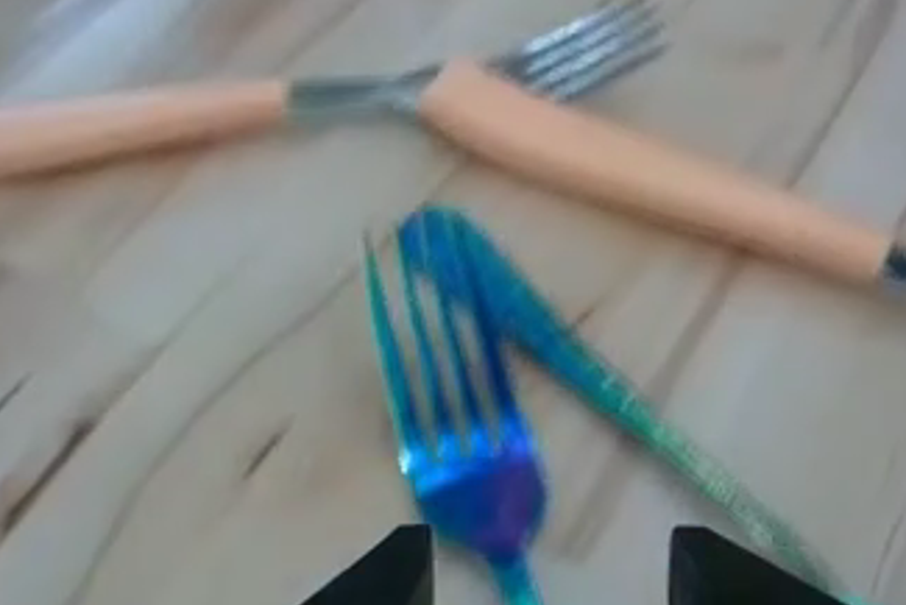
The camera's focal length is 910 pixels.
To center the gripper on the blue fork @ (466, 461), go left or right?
left
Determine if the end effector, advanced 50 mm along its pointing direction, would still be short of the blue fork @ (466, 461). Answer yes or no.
yes
